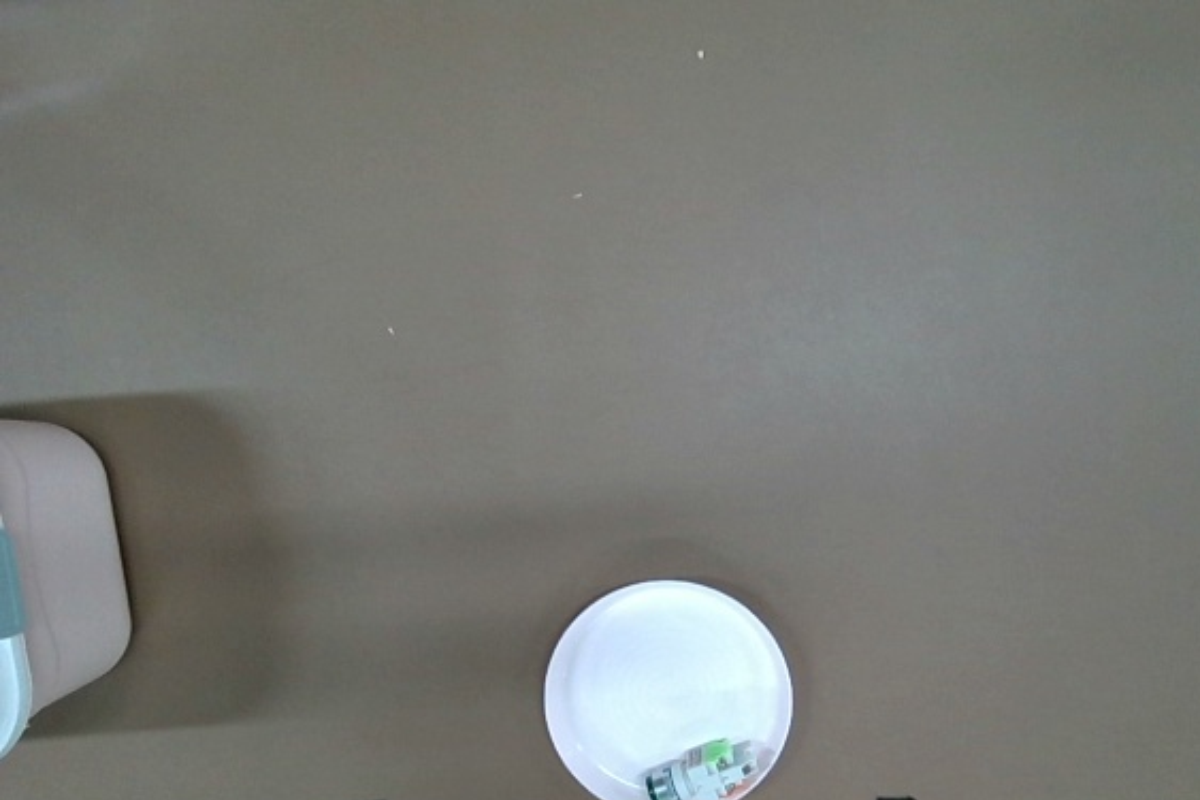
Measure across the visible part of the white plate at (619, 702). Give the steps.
Real size ≈ 18.4 cm
Opposite edges: (544, 700), (793, 700)
Size in the image = 793 − 544 = 249 px
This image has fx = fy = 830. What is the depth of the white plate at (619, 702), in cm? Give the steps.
Distance from the camera = focal length × real size / size in the image = 830 × 18.4 / 249 = 61.3 cm
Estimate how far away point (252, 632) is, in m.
0.631
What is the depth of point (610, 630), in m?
0.613
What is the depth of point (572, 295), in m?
0.590
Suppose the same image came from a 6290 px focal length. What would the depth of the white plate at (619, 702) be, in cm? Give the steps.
Distance from the camera = focal length × real size / size in the image = 6290 × 18.4 / 249 = 464.8 cm
